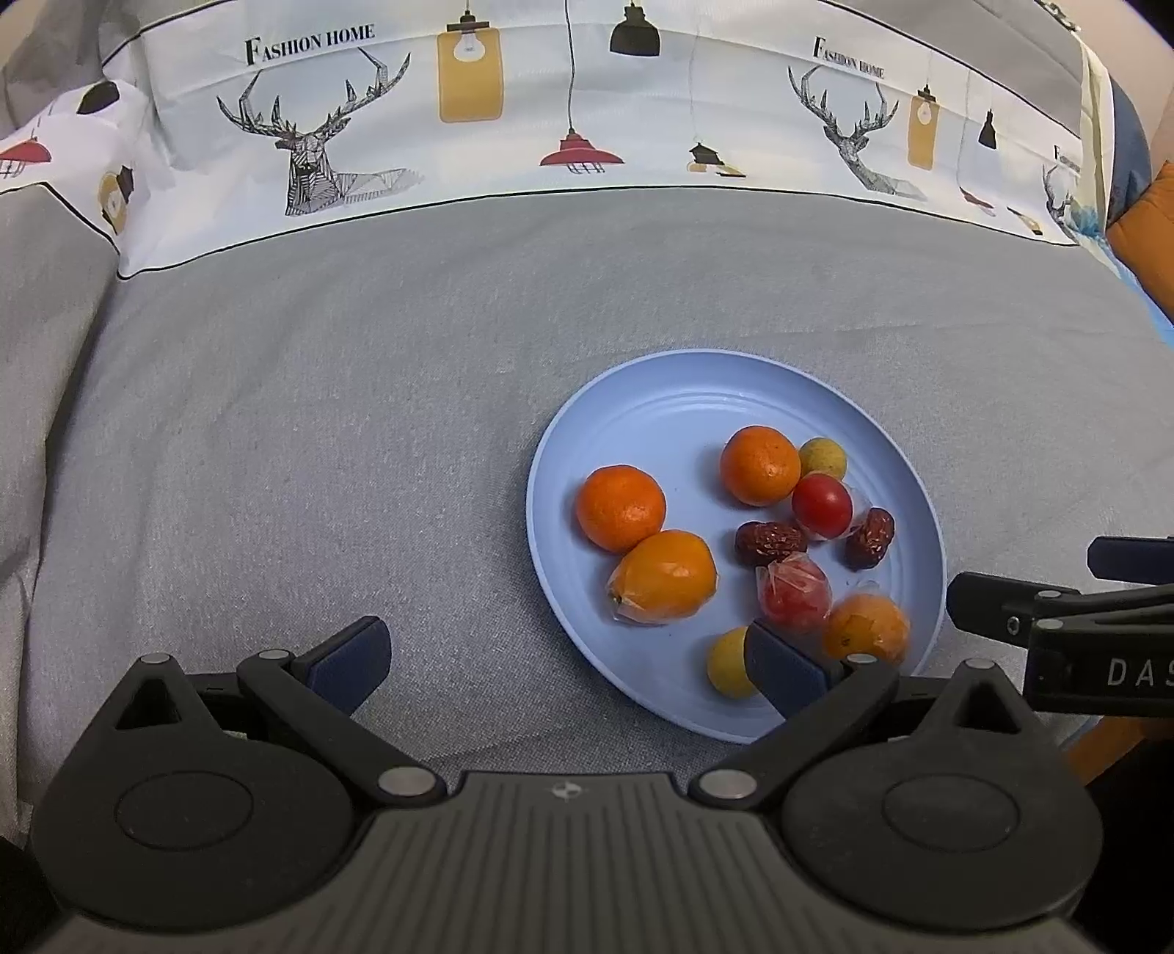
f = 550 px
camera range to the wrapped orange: 20 cm
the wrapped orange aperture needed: 4 cm
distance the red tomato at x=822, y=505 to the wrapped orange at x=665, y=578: 9 cm
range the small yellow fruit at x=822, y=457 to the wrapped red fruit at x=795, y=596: 8 cm
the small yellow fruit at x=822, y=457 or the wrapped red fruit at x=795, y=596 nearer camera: The wrapped red fruit
